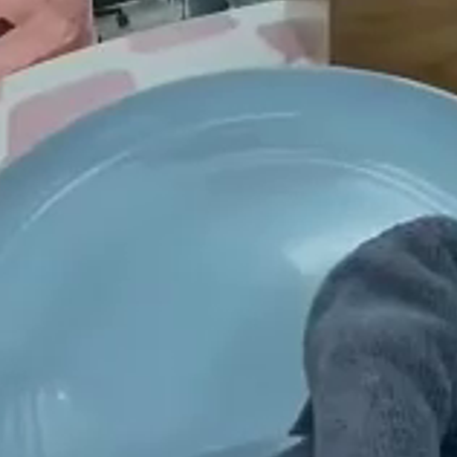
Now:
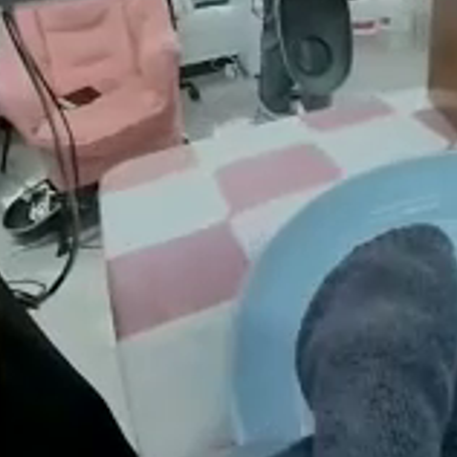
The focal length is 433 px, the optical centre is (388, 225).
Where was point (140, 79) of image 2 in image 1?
[51, 7]
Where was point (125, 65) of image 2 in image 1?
out of view
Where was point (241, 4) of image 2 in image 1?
out of view
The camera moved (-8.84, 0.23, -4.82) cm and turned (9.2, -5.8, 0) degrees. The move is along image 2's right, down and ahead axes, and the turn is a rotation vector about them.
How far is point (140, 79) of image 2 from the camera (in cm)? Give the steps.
Same point in image 1: (51, 7)
Lens distortion: too large to triangulate
Estimated depth ≈ 135.5 cm
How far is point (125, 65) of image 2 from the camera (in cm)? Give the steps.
Same point in image 1: out of view, so can't triangulate
Estimated depth ≈ 145.9 cm
